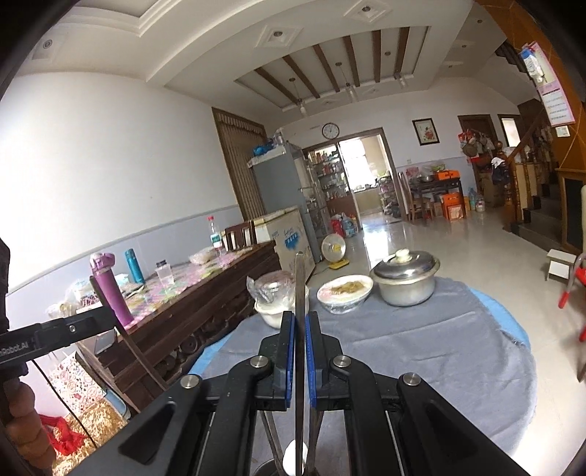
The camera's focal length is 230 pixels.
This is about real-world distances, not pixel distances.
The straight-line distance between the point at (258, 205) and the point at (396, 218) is three hundred nine centimetres.
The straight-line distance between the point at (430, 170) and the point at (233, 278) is four hundred forty-nine centimetres.
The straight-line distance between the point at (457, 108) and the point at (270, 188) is four hundred thirty-five centimetres.
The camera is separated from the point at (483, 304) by forty-four centimetres.
